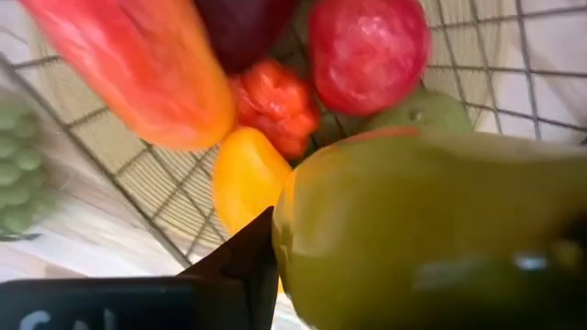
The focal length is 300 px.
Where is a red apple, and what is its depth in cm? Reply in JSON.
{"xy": [370, 33], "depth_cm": 16.4}
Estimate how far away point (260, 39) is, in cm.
18.4
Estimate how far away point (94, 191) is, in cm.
28.8
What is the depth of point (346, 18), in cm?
16.5
